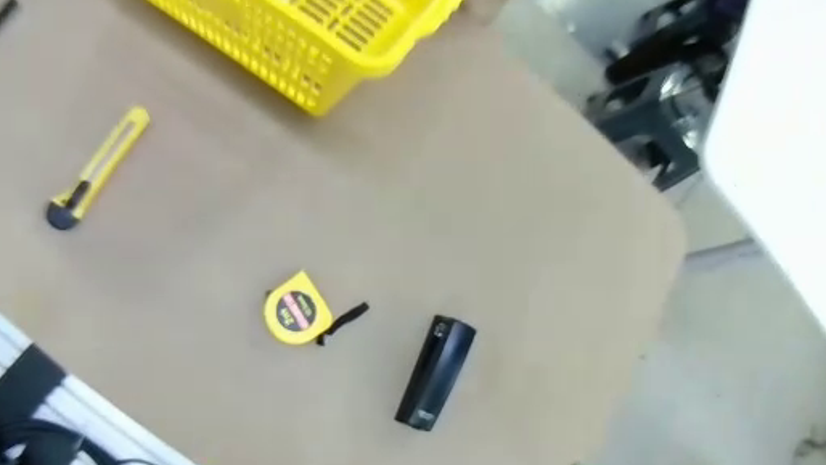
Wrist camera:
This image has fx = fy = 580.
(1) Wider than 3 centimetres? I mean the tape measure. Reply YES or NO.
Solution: YES
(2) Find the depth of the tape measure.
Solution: 54.9 centimetres
